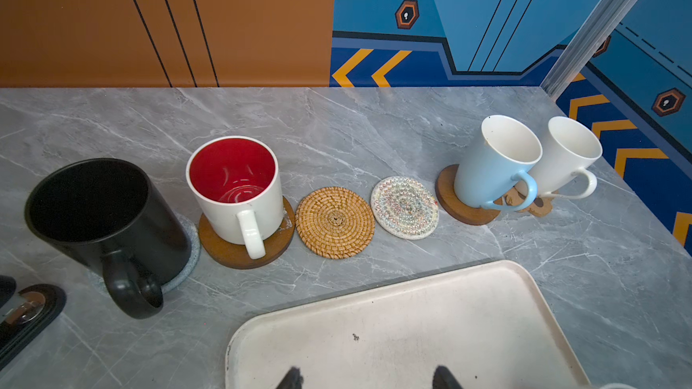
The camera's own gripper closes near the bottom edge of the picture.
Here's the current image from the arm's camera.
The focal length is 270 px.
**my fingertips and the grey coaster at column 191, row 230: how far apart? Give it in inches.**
About 12 in from the grey coaster at column 191, row 230.

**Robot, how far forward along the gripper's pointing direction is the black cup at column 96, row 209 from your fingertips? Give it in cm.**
18 cm from the fingertips.

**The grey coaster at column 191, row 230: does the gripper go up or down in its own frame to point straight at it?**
Move the gripper down.

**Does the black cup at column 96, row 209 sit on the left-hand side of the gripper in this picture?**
yes

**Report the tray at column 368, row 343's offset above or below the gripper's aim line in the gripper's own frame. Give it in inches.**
Move 6 in down.

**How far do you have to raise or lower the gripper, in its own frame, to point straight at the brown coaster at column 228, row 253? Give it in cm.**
You'd move 7 cm down.

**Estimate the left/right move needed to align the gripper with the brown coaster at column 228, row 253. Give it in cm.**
16 cm left, more or less.

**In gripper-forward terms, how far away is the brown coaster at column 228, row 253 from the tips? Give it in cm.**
The brown coaster at column 228, row 253 is 20 cm ahead.

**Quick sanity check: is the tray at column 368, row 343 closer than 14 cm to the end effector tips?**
no

